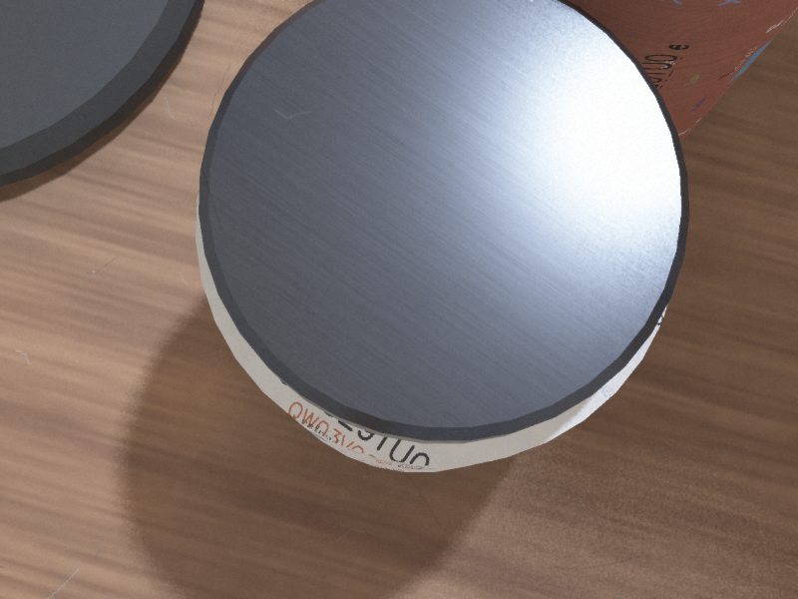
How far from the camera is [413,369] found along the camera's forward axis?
16.5 centimetres

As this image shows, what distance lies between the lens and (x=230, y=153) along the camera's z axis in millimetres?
170

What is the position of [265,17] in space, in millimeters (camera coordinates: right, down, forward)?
(-38, -81, 298)

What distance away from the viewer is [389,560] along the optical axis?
0.27 meters

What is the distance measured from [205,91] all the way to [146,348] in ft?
0.25

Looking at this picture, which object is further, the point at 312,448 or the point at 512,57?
the point at 312,448

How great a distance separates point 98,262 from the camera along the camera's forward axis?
0.932ft

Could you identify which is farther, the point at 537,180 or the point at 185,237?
the point at 185,237

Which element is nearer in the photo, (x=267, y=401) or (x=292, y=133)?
(x=292, y=133)

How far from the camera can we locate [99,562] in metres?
0.27

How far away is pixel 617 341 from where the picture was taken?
0.545 ft

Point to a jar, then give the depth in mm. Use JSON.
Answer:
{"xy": [441, 224], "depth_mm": 169}

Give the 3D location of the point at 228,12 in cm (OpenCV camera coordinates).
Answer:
(-4.9, -8.3, 29.8)

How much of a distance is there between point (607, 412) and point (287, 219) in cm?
14.1

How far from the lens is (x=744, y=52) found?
0.22 m

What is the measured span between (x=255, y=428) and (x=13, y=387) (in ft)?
0.22

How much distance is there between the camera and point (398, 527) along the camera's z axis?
0.896 ft

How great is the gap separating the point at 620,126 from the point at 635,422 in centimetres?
12.7
